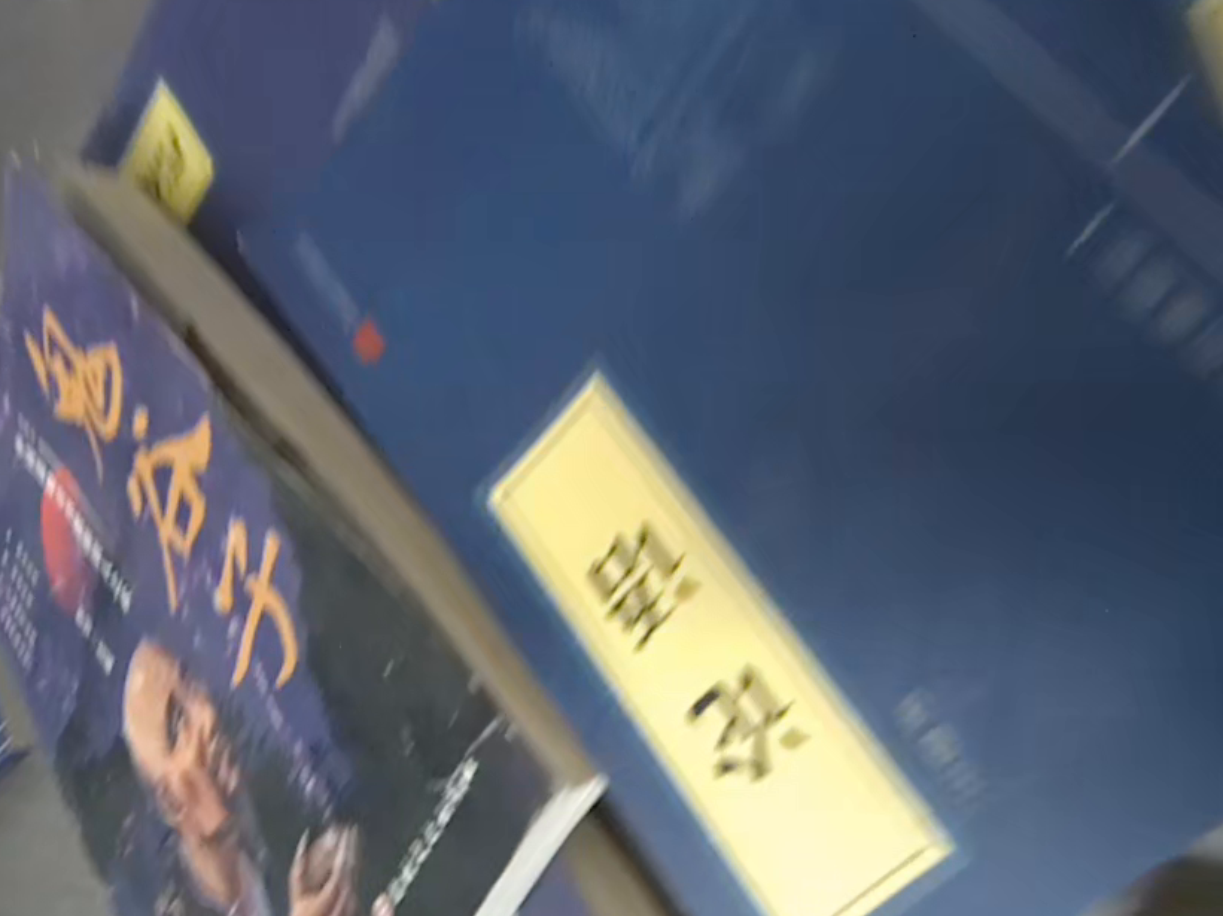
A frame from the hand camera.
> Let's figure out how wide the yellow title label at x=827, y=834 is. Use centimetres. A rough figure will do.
Looks like 3 centimetres.
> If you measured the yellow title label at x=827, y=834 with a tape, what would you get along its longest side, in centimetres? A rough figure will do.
Roughly 9 centimetres.
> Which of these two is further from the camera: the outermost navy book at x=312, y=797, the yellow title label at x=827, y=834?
I'd go with the outermost navy book.
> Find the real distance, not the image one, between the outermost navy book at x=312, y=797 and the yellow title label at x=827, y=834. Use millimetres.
Somewhere around 117 millimetres.
